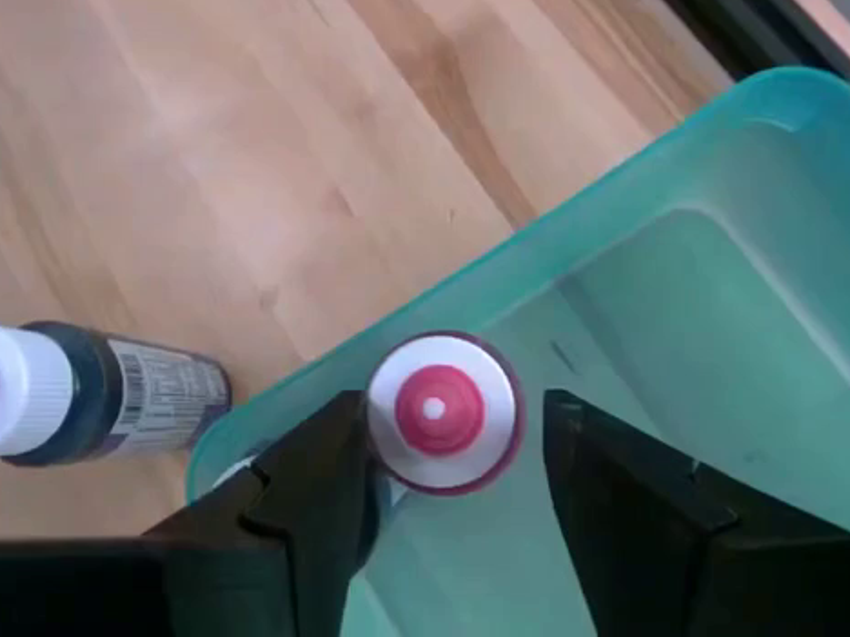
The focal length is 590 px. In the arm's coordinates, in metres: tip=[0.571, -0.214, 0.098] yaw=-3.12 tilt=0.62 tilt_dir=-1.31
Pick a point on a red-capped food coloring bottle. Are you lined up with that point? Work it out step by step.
Red-capped food coloring bottle: pixel (438, 414)
Going straight down, the gripper lands at: (458, 412)
Gap right in the image ≈ -0.002 m
Gap up in the image ≈ -0.001 m
Image right, in the arm's axes = (cos(yaw), sin(yaw)) = (cos(-3.12), sin(-3.12)) = (-1.000, -0.022)
Image up, in the arm's axes = (-sin(yaw), cos(yaw)) = (0.022, -1.000)
Move = gap right × image right + gap up × image up = -0.002 × (-1.000, -0.022) + (-0.001) × (0.022, -1.000) = (0.002, 0.001) m
Goal = tip + move = (0.571, -0.214) + (0.002, 0.001) = (0.573, -0.213) m
Length of the move = √(0.002² + 0.001²) = 0.002 m
Lined up (within 0.02 m)? 0.002 < 0.02, so yes
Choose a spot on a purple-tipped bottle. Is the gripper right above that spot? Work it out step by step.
Purple-tipped bottle: pixel (33, 392)
Going straight down, the gripper lands at: (458, 412)
Gap right in the image ≈ -0.087 m
Gap up in the image ≈ 0.004 m
Image right, in the arm's axes = (cos(yaw), sin(yaw)) = (cos(-3.12), sin(-3.12)) = (-1.000, -0.022)
Image up, in the arm's axes = (-sin(yaw), cos(yaw)) = (0.022, -1.000)
Move = gap right × image right + gap up × image up = -0.087 × (-1.000, -0.022) + 0.004 × (0.022, -1.000) = (0.087, -0.002) m
Goal = tip + move = (0.571, -0.214) + (0.087, -0.002) = (0.658, -0.216) m
Length of the move = √(0.087² + (-0.002)²) = 0.087 m
Lined up (within 0.02 m)? 0.087 ≥ 0.02, so no
